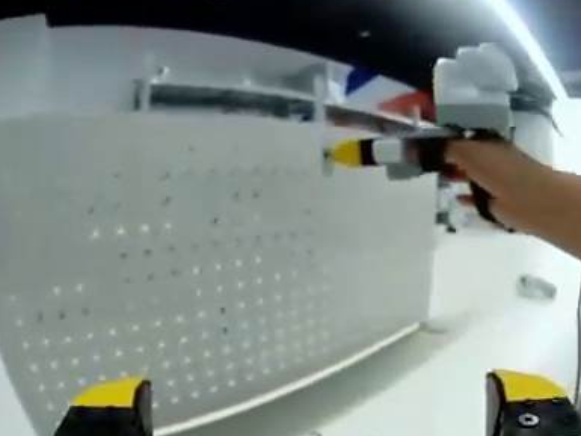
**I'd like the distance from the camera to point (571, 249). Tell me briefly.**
Depth: 179 millimeters.

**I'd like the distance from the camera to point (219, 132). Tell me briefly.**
Depth: 334 millimeters.

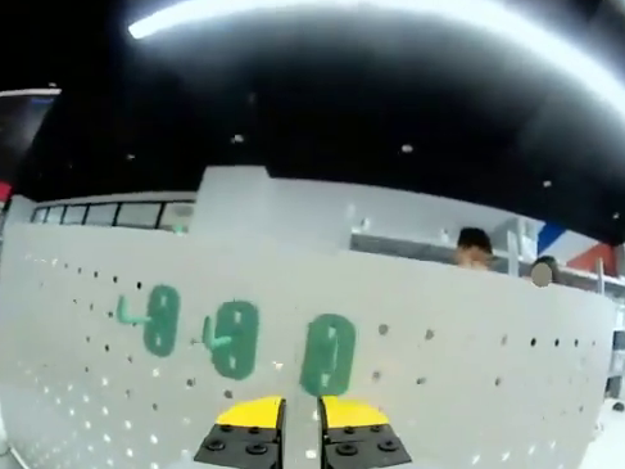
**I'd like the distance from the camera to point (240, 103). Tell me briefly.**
Depth: 2109 millimeters.

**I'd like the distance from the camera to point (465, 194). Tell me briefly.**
Depth: 2668 millimeters.

